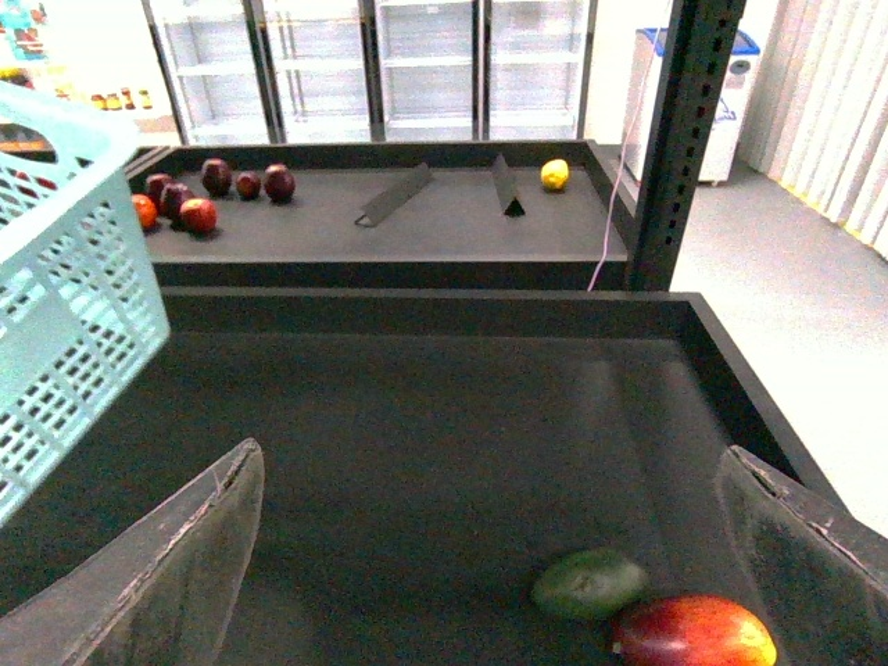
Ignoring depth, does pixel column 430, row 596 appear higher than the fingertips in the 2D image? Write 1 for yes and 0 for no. 0
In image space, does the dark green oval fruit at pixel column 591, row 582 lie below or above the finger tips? below
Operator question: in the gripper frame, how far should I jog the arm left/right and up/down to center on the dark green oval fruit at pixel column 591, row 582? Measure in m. 0.117 meters right, 0.342 meters down
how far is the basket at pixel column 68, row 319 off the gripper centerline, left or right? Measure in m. 0.242 meters left
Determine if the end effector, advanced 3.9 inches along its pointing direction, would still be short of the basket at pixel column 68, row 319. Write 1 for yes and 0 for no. 1
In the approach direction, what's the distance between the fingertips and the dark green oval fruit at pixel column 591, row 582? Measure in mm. 226 millimeters
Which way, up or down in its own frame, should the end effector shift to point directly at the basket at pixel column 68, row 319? down
